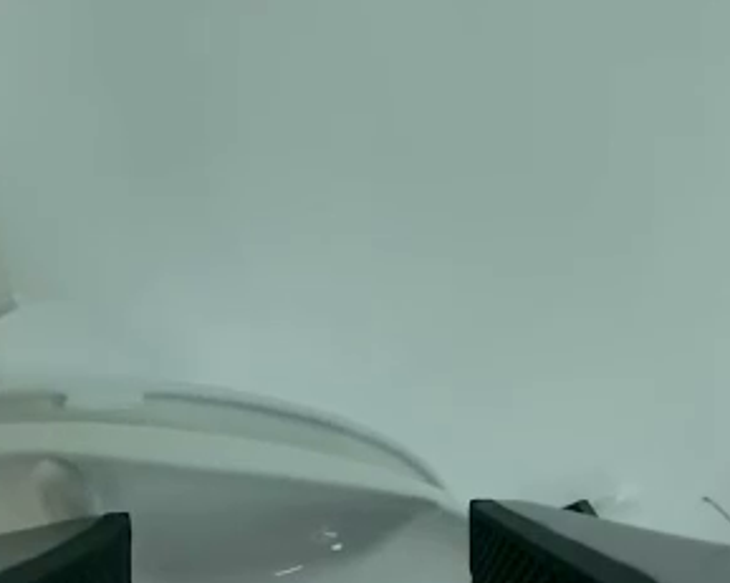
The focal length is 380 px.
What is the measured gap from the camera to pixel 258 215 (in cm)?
39.1

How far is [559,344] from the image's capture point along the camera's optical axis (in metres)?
0.492

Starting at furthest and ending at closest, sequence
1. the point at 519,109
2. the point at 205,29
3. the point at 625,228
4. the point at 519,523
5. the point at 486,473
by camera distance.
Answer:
1. the point at 486,473
2. the point at 625,228
3. the point at 519,109
4. the point at 205,29
5. the point at 519,523

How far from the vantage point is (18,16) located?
0.275 m

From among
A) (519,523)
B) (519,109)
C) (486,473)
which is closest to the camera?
(519,523)

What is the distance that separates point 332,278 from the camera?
42.3cm

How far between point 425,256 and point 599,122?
0.258 meters

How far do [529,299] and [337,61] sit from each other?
1.118 feet

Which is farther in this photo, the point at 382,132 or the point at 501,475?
the point at 501,475

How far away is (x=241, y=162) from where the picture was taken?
37.2 centimetres

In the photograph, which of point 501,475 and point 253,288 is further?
point 501,475

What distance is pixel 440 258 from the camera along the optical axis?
43.3 cm

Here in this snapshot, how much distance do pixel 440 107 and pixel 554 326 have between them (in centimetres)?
30.0

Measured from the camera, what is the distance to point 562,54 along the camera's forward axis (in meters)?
0.378

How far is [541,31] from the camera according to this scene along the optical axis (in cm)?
36.9

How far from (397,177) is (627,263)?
322 millimetres

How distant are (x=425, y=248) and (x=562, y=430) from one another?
366 mm

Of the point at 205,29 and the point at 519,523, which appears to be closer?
the point at 519,523

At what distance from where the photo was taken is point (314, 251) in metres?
0.411

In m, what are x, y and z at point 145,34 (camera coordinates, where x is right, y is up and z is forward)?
(-0.209, 0.270, 0.315)

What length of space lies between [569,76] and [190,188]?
426mm

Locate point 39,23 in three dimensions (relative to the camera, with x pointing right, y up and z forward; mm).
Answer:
(-334, 308, 284)

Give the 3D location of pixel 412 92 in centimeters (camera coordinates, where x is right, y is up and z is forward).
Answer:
(5.2, 20.1, 37.4)
